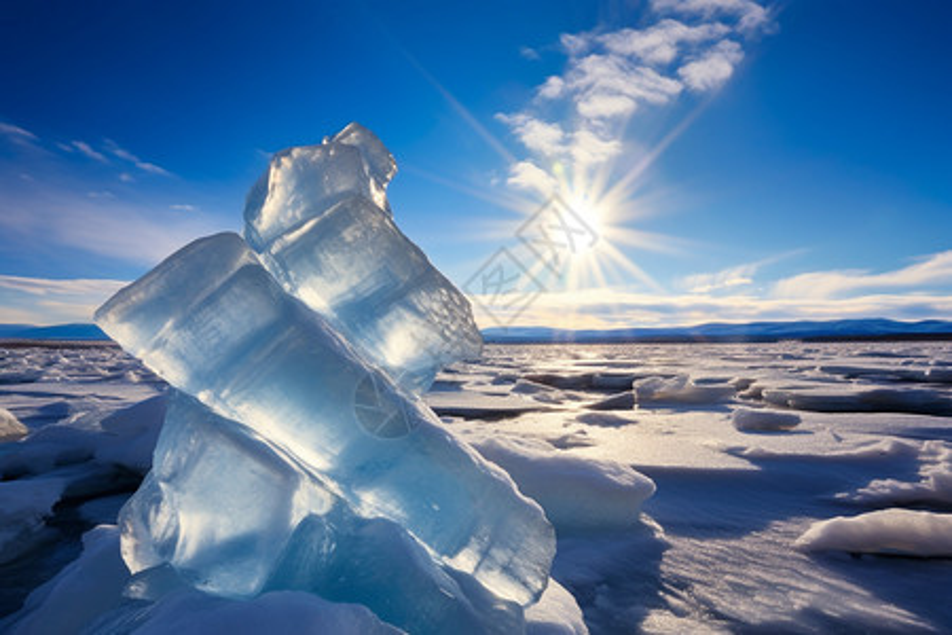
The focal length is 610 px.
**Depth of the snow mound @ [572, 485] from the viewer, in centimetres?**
It's 203.6 centimetres away.

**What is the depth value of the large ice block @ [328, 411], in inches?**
Approximately 50.7 inches.

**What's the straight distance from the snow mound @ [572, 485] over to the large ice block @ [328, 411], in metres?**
About 1.044 metres.

